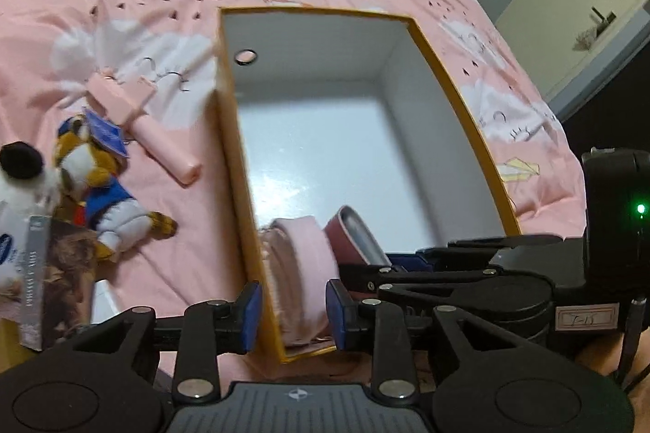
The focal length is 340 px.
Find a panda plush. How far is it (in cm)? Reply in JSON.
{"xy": [15, 176], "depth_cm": 18.3}
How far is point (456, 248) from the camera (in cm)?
21.2
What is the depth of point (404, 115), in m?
0.395
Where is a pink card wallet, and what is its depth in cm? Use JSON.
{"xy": [353, 236], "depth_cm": 22.9}
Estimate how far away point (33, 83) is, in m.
0.259
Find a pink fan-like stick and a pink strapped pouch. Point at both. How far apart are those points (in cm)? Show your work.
Pink fan-like stick: pixel (144, 121), depth ~ 32.0 cm
Pink strapped pouch: pixel (300, 268), depth ~ 20.2 cm
Offset across the image ~ 20.1 cm
Depth offset = 32.0 - 20.2 = 11.8 cm
Straight-line distance = sqrt(offset across the image**2 + depth offset**2) = sqrt(20.1**2 + 11.8**2) = 23.3 cm
